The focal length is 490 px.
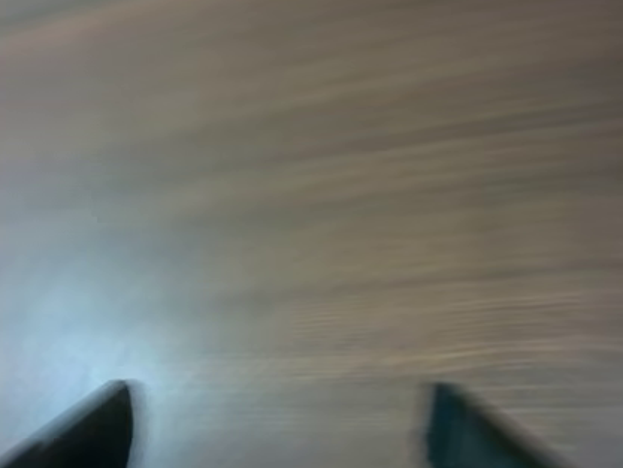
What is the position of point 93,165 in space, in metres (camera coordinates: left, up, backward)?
(0.181, 0.057, -0.392)

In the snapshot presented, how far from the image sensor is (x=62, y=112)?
42.5 centimetres

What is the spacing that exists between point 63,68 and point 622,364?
1.633 ft

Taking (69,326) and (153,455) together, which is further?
(69,326)

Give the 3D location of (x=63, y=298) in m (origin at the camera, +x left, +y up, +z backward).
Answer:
(0.181, -0.047, -0.345)

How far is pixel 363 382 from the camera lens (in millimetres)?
280

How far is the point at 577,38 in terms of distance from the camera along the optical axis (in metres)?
0.344

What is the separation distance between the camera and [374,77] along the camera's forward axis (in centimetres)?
36.7

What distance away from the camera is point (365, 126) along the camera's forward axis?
13.81 inches

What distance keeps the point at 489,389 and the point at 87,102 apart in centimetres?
39.2

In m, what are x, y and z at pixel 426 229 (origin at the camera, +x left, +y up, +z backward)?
(-0.072, 0.003, -0.310)

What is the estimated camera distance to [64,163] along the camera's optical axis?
398 mm

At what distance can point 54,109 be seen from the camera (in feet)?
1.408

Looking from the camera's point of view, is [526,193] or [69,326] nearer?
[526,193]

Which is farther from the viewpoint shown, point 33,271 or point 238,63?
point 238,63

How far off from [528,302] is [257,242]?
6.71 inches

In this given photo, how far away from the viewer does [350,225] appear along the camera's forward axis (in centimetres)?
32.2

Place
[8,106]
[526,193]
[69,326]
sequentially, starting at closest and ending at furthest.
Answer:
1. [526,193]
2. [69,326]
3. [8,106]

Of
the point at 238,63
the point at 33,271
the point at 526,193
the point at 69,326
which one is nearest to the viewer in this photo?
the point at 526,193

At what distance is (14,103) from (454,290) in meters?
0.428

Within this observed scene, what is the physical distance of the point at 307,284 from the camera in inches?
12.25

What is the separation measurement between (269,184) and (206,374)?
5.36 inches

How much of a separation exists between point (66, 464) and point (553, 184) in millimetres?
308
